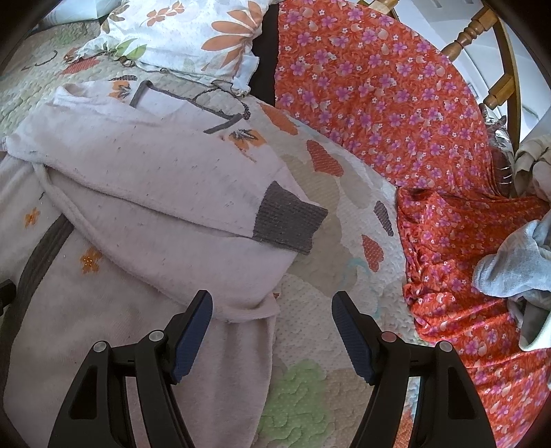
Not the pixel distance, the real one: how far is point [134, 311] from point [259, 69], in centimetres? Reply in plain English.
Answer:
Close to 46.2cm.
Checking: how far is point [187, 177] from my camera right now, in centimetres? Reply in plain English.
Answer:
Roughly 17.3cm.
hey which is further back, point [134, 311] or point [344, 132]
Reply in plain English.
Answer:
Point [344, 132] is further away.
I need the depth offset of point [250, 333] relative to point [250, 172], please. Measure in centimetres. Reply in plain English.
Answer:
Just about -6.6cm.
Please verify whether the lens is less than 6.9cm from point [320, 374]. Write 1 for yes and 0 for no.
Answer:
0
